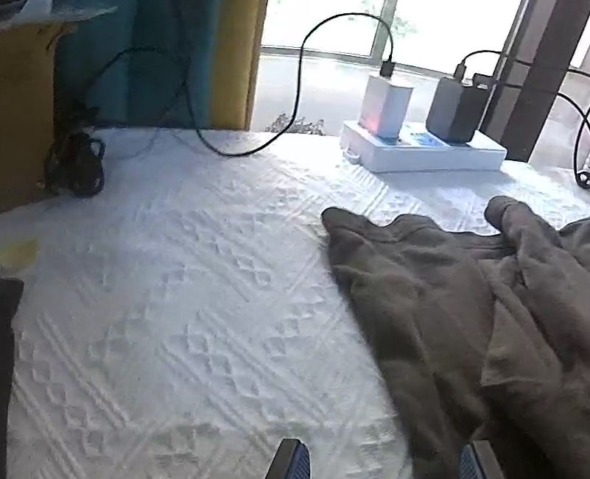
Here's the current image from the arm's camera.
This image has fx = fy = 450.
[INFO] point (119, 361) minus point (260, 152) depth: -8in.
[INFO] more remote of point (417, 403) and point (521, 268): Point (521, 268).
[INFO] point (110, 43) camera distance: 15in.
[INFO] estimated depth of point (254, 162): 16in.
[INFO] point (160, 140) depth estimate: 16in.
